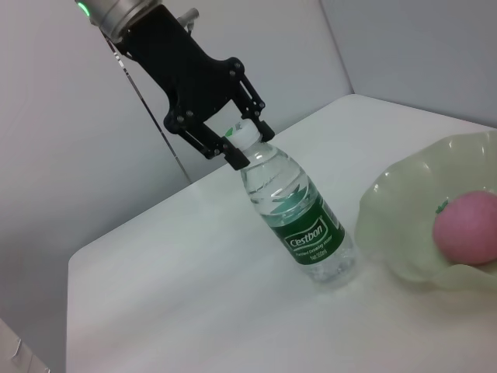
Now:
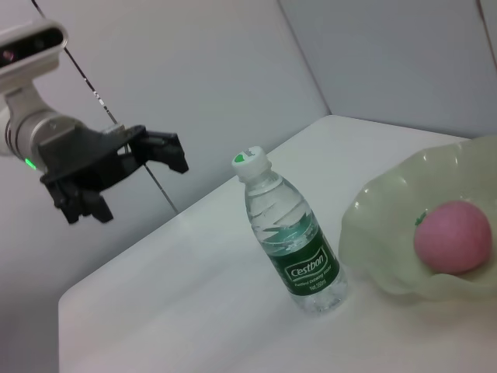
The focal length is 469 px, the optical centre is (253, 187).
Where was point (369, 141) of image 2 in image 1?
[391, 124]
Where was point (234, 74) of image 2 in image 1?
[258, 44]
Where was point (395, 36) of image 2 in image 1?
[430, 17]
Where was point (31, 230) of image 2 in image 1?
[46, 188]
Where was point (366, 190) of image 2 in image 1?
[386, 174]
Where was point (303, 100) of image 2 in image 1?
[326, 77]
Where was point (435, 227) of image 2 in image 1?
[457, 216]
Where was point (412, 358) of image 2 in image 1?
[422, 346]
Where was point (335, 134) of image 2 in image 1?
[357, 114]
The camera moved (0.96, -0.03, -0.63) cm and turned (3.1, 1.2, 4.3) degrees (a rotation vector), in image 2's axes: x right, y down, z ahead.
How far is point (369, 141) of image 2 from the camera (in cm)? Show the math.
Match in image 1: (391, 124)
Lens distortion: small
Corrected for the turn = (391, 124) rotated by (-3.1, -1.2, -4.3) degrees = (375, 140)
Parallax in x = 375 - 369 = 6 px, too small to triangulate
Depth ~ 74.6 cm
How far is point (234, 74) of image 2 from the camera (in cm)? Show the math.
Match in image 1: (258, 44)
Lens distortion: small
Corrected for the turn = (258, 44) rotated by (-3.1, -1.2, -4.3) degrees = (239, 72)
Parallax in x = 239 - 234 = 5 px, too small to triangulate
Depth ~ 84.9 cm
